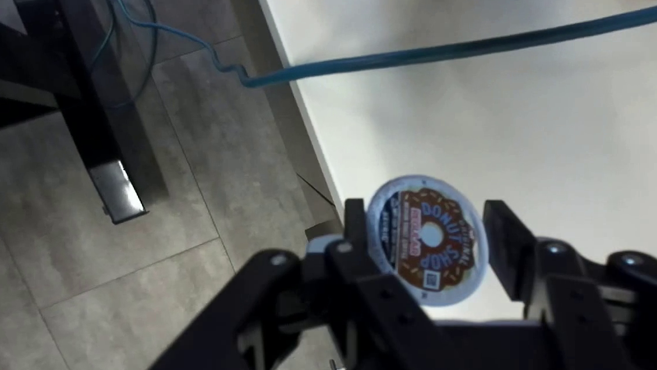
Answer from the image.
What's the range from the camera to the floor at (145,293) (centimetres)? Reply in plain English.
Estimated at 111.2cm.

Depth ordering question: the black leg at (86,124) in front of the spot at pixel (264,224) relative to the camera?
yes

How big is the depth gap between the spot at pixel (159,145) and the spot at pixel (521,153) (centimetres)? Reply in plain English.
By about 76.3cm.

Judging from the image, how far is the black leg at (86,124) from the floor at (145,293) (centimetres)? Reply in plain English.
Straight line: 44.4cm.

